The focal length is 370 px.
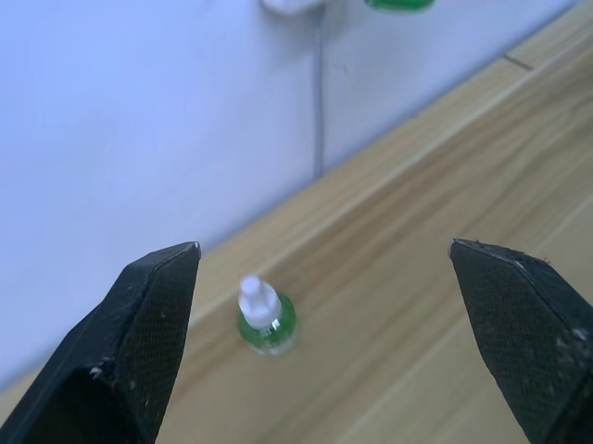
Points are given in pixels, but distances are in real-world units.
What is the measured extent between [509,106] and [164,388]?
1.556 ft

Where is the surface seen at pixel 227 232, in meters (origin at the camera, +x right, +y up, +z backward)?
(-0.064, -0.011, -0.343)

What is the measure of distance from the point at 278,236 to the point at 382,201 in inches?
4.25

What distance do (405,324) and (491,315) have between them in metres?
0.212

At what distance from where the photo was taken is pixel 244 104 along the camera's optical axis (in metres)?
0.272

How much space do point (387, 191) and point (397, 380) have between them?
18.2 centimetres

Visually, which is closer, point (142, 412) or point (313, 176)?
point (142, 412)

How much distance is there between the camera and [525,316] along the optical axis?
0.070 m

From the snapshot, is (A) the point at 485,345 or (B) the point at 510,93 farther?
(B) the point at 510,93

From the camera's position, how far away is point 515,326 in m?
0.073

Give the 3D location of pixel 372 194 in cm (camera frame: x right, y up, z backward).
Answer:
(7.7, 2.6, -36.9)

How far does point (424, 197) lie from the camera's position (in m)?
0.355

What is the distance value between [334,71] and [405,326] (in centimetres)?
21.8

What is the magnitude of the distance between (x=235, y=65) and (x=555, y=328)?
0.239 metres

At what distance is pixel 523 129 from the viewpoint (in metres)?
0.394

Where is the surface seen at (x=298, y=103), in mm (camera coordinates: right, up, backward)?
(3, 98, -306)

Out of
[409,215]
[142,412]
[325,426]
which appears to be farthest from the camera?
[409,215]

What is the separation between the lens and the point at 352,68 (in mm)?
327

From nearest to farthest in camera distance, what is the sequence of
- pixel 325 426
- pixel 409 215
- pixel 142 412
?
pixel 142 412 → pixel 325 426 → pixel 409 215

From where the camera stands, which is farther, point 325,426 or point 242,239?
point 242,239

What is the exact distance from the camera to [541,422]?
6.5 cm

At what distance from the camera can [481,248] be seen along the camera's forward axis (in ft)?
0.296

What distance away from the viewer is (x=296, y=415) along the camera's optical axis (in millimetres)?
253
